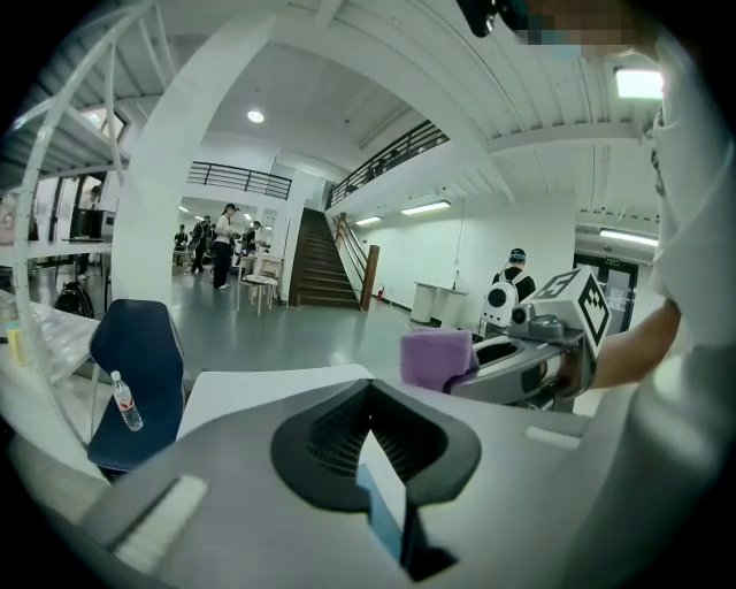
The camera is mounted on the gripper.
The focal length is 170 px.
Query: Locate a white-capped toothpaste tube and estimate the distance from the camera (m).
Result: Not in frame
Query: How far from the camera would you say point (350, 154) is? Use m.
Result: 5.10m
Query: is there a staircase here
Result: Yes
